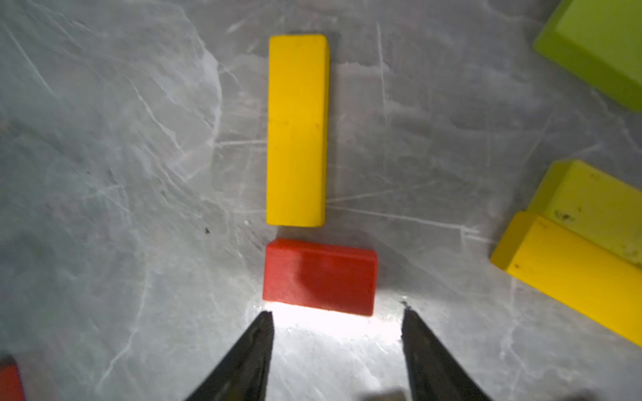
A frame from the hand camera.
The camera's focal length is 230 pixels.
Question: I need the distance between the fingertips and the yellow block @ (299, 53). (in inches) Round it.
Answer: Around 5 inches.

Question: If the end effector should aim straight at the yellow bar @ (580, 198), what in-plane move is needed? (in inches) Round it.
Answer: Right: 5 inches and up: 2 inches.

Question: How far sideways, vertically and forward or back is the red block @ (319, 276) from the tool tip? (in inches) Round it.
Answer: Left: 0 inches, up: 0 inches and forward: 1 inch.

